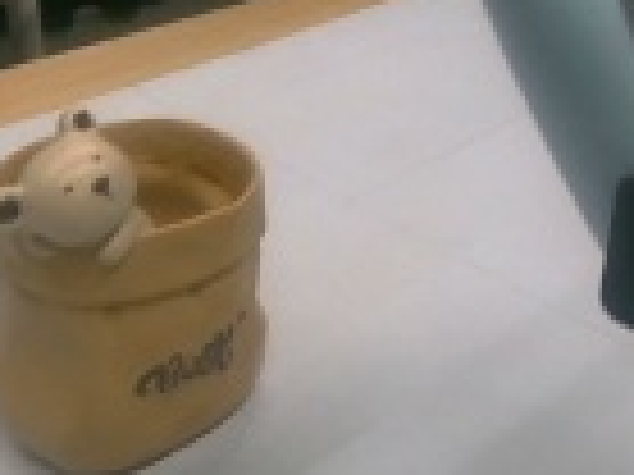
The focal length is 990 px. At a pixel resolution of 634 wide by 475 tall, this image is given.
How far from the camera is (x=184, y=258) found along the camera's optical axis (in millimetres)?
260

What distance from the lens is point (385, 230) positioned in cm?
40.6

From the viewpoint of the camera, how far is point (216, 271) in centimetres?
27.0

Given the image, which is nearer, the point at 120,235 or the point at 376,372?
the point at 120,235

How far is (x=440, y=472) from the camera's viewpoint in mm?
292

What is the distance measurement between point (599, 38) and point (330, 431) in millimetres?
206

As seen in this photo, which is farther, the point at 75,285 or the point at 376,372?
the point at 376,372

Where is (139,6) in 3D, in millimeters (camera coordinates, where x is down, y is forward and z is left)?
(-531, 2297, 408)

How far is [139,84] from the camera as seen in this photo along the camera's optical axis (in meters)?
0.52

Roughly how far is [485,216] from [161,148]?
16.4 cm

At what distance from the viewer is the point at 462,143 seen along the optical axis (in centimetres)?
47.5

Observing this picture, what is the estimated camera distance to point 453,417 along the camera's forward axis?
313 millimetres

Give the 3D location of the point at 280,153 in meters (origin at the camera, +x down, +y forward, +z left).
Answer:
(-0.039, 0.458, 0.016)

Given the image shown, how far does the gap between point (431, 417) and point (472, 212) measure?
0.430 ft

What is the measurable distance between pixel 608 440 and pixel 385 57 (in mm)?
308

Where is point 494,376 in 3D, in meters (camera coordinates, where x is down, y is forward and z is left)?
(0.047, 0.331, -0.060)

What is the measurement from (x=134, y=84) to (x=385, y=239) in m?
0.19

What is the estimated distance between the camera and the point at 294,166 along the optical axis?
44.7 centimetres

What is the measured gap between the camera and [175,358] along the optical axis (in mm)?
272

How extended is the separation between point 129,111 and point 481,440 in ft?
0.86
